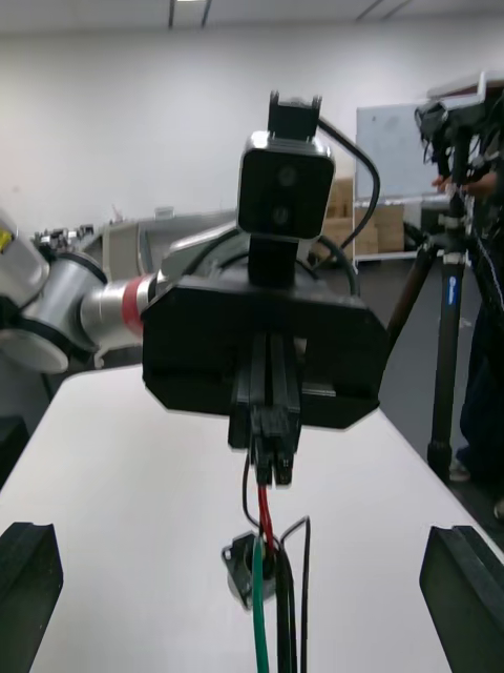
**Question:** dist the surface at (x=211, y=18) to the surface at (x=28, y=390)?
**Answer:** Around 12.9 feet, point to point.

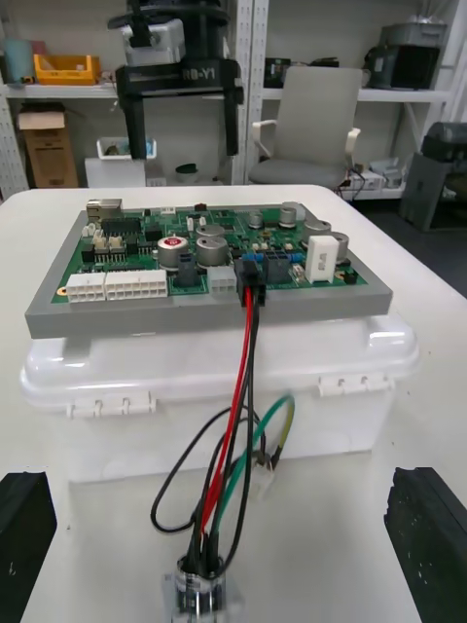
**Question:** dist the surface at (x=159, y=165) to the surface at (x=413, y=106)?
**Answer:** Around 6.5 feet, point to point.

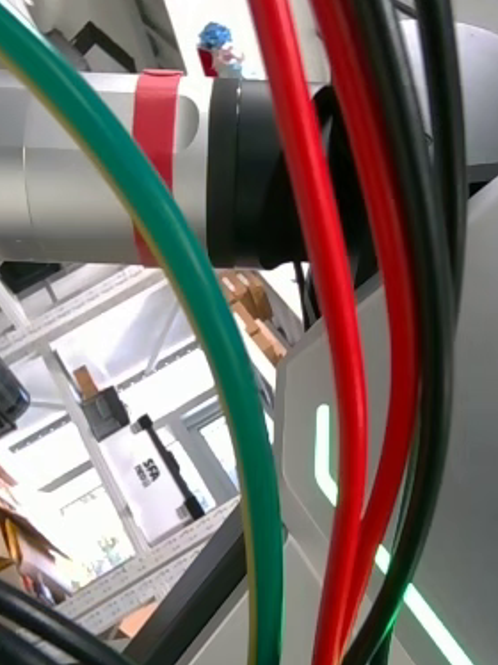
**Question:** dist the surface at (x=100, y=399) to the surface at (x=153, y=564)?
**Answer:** Around 2.8 feet, point to point.

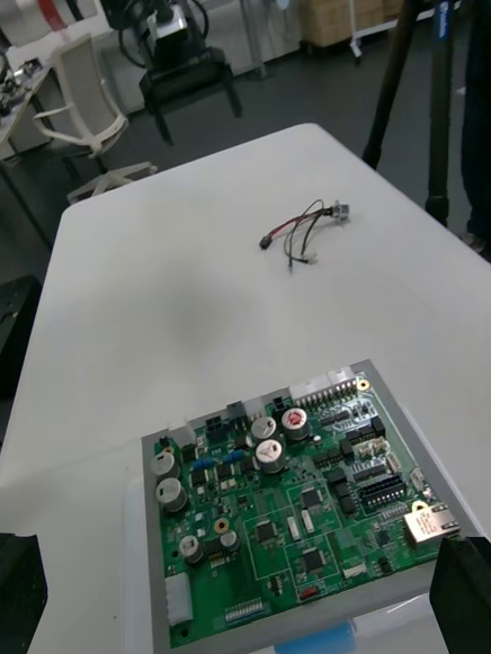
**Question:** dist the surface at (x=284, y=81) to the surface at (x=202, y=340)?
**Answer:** Around 14.6 feet, point to point.

